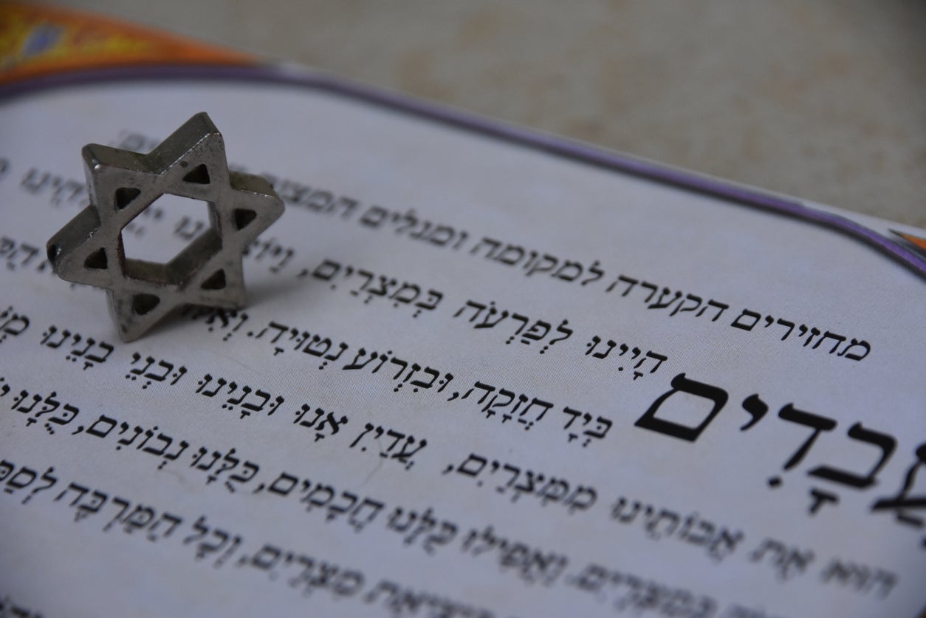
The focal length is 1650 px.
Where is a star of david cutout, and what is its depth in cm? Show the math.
Pixel: (132, 197)
Edge pixels: (73, 282), (251, 174)
Size in pixels = sqrt((251 - 73)^2 + (282 - 174)^2) = 208 px
Actual size ≈ 2.0 cm
Distance from the camera = focal length * actual size / size in pixels = 1650 * 2.0 / 208 = 15.9 cm
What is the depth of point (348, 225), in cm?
18.0
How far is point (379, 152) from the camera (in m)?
0.19
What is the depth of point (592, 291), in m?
0.17
